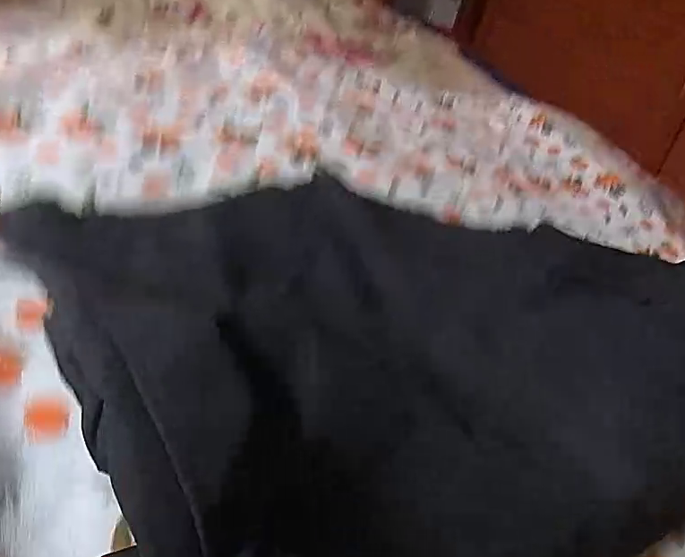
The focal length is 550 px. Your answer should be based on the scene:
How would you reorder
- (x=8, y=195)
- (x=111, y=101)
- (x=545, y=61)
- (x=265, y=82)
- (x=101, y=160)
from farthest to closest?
(x=545, y=61), (x=265, y=82), (x=111, y=101), (x=101, y=160), (x=8, y=195)

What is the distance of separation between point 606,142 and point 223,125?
674 mm

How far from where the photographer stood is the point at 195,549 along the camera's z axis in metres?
0.09

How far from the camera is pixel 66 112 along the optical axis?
1.494ft

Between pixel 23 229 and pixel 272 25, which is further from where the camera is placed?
pixel 272 25

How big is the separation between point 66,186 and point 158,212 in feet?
0.29

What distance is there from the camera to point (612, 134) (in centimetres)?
111.3

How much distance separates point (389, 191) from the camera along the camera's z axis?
511 millimetres

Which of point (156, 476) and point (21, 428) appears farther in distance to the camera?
point (21, 428)

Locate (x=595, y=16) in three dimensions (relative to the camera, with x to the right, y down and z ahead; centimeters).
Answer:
(64.2, -63.5, 111.9)

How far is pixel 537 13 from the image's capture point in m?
1.29

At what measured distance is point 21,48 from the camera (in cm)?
59.9

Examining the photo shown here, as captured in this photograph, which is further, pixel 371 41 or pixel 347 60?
pixel 371 41

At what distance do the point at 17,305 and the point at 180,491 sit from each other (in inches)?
8.17

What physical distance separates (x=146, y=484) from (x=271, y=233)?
0.24 meters

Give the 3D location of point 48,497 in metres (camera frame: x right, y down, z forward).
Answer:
(-0.112, 0.084, 0.178)

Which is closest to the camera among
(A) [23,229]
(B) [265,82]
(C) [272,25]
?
(A) [23,229]

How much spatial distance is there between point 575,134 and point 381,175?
1.604ft

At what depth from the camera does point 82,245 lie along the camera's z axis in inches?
10.95

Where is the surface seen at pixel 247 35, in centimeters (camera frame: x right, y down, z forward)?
(-14.0, -42.8, 89.0)

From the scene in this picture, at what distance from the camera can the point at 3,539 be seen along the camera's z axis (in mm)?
155

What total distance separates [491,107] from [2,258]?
844mm

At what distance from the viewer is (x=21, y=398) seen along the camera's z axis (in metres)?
0.21
